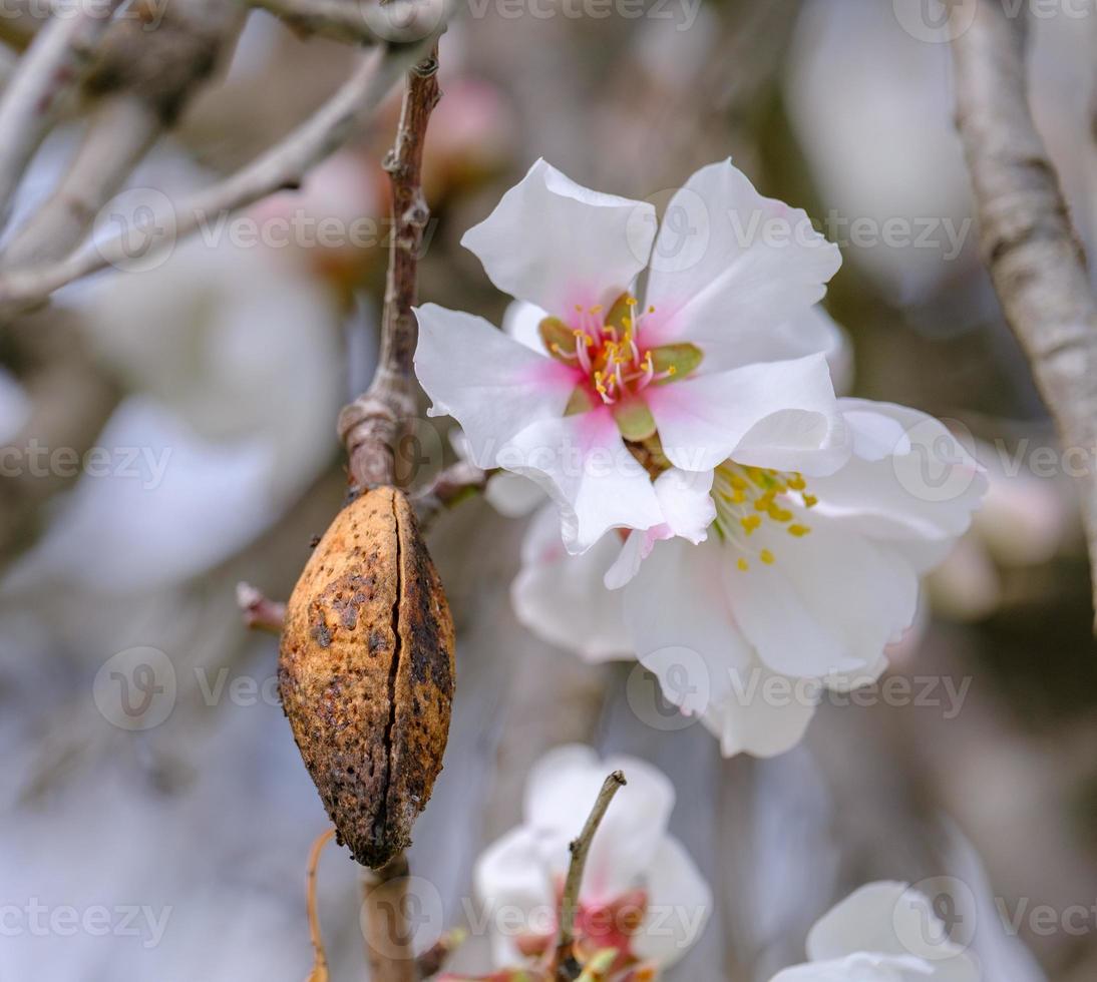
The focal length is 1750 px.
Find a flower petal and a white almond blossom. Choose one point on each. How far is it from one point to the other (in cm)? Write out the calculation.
Flower petal: pixel (753, 418), depth: about 16.4 cm
White almond blossom: pixel (767, 579), depth: about 17.9 cm
Difference in the image plane: about 1.6 cm
Depth difference = 17.9 - 16.4 = 1.5 cm
Straight-line distance = sqrt(difference in the image plane^2 + depth difference^2) = sqrt(1.6^2 + 1.5^2) = 2.2 cm
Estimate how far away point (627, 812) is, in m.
0.201
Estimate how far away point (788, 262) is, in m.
0.170
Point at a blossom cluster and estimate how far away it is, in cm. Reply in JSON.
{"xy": [692, 446], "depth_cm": 16.5}
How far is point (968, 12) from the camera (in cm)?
21.1
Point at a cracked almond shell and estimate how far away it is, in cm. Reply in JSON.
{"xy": [371, 672], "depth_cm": 14.5}
